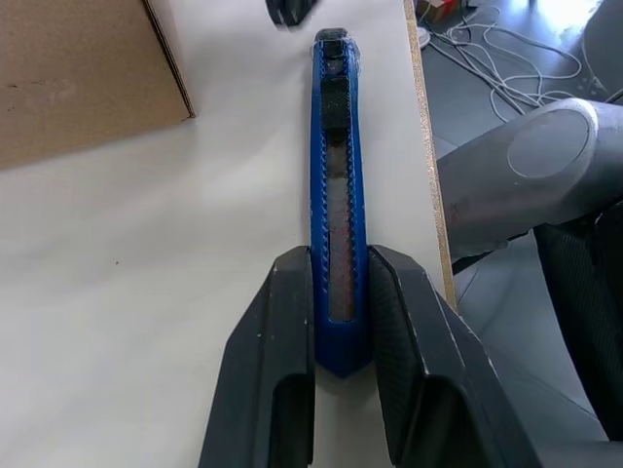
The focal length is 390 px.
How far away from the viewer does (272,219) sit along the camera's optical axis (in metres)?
0.112

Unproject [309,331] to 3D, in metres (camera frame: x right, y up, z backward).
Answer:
(0.000, -0.016, -0.065)

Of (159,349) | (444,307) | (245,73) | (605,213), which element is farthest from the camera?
(605,213)

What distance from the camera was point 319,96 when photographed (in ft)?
0.391

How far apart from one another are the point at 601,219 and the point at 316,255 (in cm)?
25.8

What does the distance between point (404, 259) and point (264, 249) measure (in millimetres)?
41

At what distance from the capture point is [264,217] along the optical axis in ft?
0.368

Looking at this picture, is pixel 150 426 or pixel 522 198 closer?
pixel 150 426

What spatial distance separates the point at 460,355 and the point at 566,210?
263mm

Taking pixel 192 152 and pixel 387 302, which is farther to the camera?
pixel 192 152

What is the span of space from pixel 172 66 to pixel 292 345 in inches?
3.39

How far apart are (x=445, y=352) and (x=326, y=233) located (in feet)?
0.146

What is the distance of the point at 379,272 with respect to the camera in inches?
3.23

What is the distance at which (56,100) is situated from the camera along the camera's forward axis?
106 mm

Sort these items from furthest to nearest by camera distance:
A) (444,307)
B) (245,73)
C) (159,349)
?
(245,73)
(159,349)
(444,307)

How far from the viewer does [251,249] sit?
108 mm

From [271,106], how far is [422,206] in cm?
6.2

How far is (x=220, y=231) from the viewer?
110mm

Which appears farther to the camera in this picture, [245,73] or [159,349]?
[245,73]

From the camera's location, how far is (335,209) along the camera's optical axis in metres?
0.101

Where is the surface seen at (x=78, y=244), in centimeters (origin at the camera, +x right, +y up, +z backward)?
(-6.9, -0.3, -11.2)

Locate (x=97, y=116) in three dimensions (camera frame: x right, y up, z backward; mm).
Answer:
(-64, 36, -114)

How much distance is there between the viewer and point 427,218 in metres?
0.110
